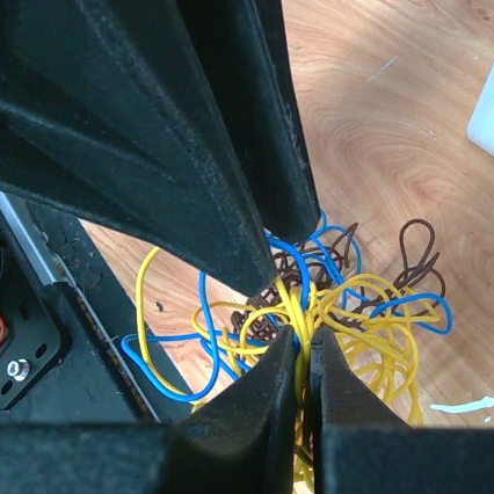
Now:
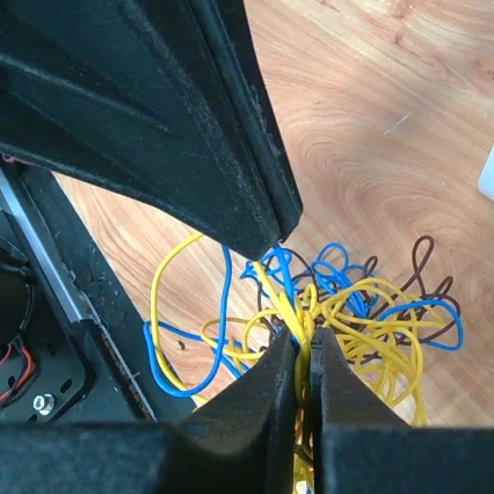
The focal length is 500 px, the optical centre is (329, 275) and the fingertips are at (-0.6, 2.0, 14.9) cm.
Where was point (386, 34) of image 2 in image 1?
out of view
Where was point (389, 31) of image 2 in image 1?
out of view
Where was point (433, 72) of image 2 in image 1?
[420, 12]
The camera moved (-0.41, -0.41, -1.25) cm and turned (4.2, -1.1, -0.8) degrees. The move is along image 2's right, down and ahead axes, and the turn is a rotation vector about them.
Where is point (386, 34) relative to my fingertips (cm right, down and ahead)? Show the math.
Match in image 1: out of view, so can't triangulate
Depth by eye ~ 33.8 cm
Right of the camera = (x - centre x) * depth / focal length = (386 - 329) * 33.8 / 500 = 3.9 cm
Down from the camera = (y - centre y) * depth / focal length = (34 - 275) * 33.8 / 500 = -16.3 cm
From the fingertips = (right, down, depth) - fingertips = (3.9, -16.3, 33.8) - (-0.6, 2.0, 14.9) = (4.5, -18.3, 18.9) cm
If I closed now, would that point be between the fingertips? no
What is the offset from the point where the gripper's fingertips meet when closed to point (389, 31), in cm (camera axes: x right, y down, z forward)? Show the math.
Match in image 1: out of view, so can't triangulate
Depth by eye ~ 33.8 cm
Right of the camera = (x - centre x) * depth / focal length = (389 - 329) * 33.8 / 500 = 4.1 cm
Down from the camera = (y - centre y) * depth / focal length = (31 - 275) * 33.8 / 500 = -16.5 cm
From the fingertips = (right, down, depth) - fingertips = (4.1, -16.5, 33.8) - (-0.6, 2.0, 14.9) = (4.7, -18.5, 18.9) cm
If I closed now, would that point be between the fingertips? no
